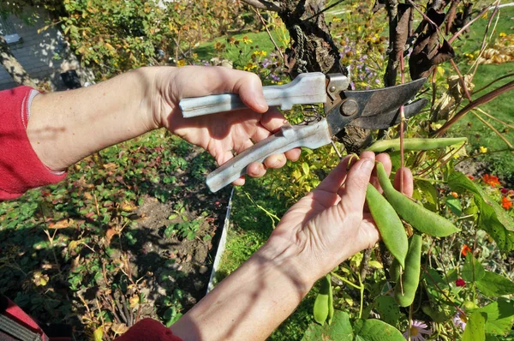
distant one of the pruning shears, the green bean pod at pixel (415, 144)	pruning shears
the white shear handle at pixel (271, 96) camera range (inches)	13.8
Euclidean the green bean pod at pixel (415, 144)–the metal shear blade at pixel (373, 106) (inches)	2.1
camera range to the metal shear blade at pixel (373, 106) (inches)	13.5
